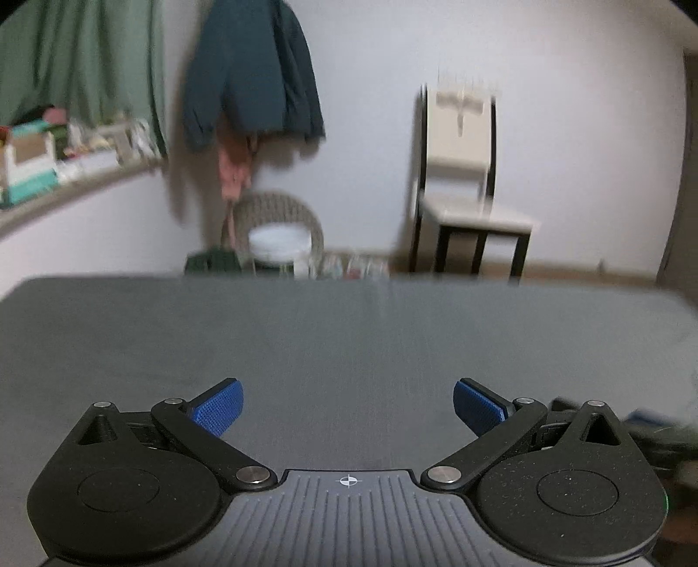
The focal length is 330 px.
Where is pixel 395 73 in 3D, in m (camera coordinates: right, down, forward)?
(0.216, -1.040, 1.194)

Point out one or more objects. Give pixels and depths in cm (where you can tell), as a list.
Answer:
- cream chair (460, 148): 129.6 cm
- white bucket (279, 244): 120.7 cm
- teal jacket (253, 73): 87.8 cm
- green curtain (78, 65)
- grey bedsheet (349, 340): 34.6 cm

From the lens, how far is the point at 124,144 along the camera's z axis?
800mm

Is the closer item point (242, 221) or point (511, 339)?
point (511, 339)

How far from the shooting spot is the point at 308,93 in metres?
1.123

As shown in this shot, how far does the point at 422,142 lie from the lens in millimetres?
1264

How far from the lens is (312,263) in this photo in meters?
1.428

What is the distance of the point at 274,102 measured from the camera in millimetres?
995

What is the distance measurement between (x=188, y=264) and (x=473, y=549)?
1.231 m

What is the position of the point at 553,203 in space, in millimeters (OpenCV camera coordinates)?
(1129, -570, 1491)

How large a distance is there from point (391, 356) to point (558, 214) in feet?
5.724

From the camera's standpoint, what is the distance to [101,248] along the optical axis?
76.2cm

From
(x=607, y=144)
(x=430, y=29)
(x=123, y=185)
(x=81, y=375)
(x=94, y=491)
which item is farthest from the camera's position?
(x=607, y=144)

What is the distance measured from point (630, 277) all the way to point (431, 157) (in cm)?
177.4

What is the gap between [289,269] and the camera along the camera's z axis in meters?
1.229

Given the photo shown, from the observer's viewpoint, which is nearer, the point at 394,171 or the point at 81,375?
the point at 81,375

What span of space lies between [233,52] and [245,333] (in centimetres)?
98.0

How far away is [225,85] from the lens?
32.44 inches
